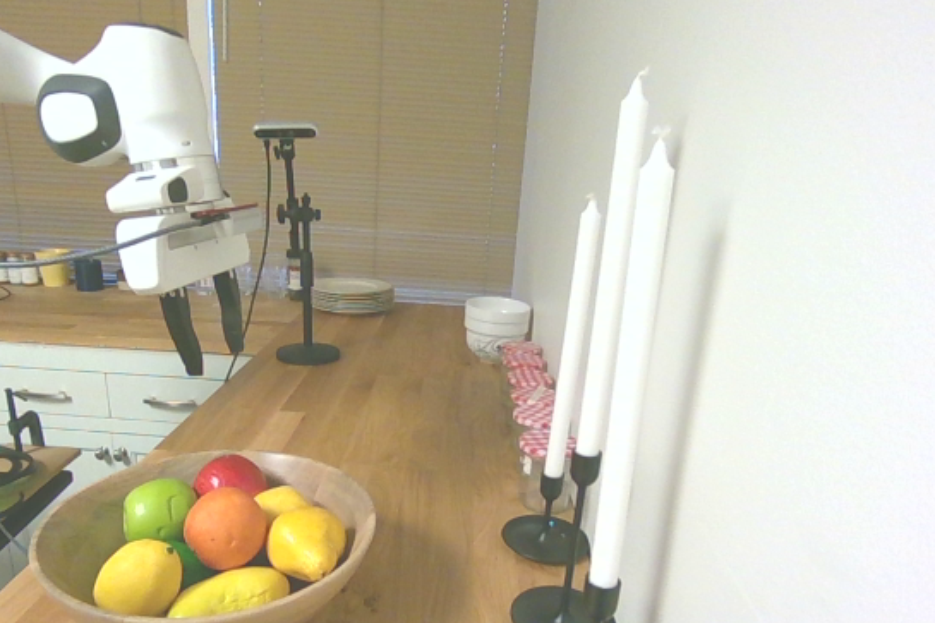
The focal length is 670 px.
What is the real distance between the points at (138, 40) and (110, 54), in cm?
3.4
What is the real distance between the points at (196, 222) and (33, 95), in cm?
29.2
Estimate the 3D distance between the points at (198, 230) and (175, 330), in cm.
11.4
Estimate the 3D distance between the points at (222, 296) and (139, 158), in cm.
18.3
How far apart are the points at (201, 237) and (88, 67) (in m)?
0.198
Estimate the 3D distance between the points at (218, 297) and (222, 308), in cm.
1.3
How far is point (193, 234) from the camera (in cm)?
74.0
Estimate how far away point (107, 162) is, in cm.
74.2
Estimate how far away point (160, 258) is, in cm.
67.4
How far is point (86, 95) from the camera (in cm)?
67.7
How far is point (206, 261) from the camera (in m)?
0.760
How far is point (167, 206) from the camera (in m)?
0.677
